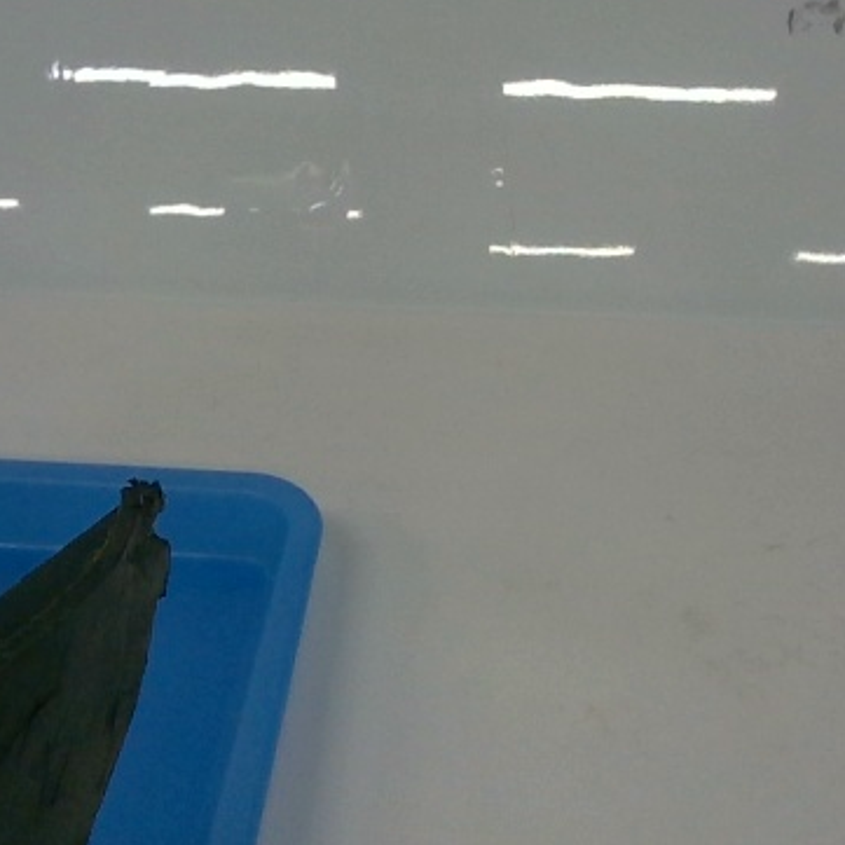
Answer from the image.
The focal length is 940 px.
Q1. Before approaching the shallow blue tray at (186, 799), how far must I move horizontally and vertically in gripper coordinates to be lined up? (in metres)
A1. Left 0.104 meters, down 0.224 meters.

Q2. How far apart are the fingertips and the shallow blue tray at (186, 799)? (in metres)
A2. Approximately 0.271 meters.

